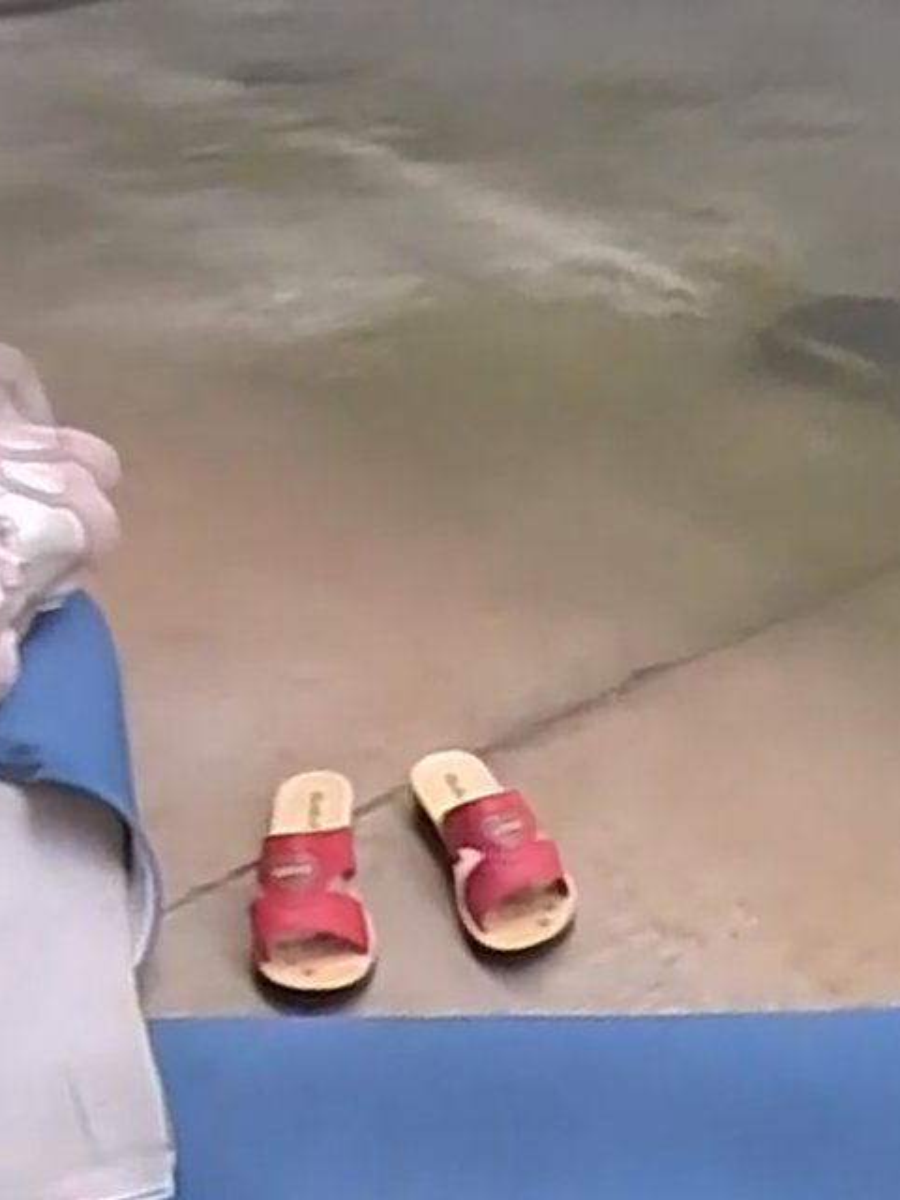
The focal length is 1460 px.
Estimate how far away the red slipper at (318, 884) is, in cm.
112.0
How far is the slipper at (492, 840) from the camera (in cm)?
114.7
